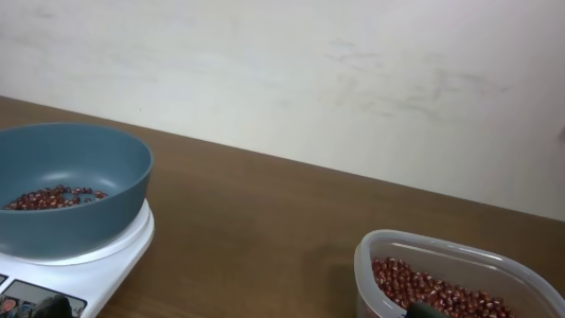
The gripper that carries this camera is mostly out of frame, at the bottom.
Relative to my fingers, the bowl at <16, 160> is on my left.
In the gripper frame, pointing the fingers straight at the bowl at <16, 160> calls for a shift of 0.229 m to the left and 0.045 m down.
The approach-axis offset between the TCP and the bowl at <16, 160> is 0.253 m.
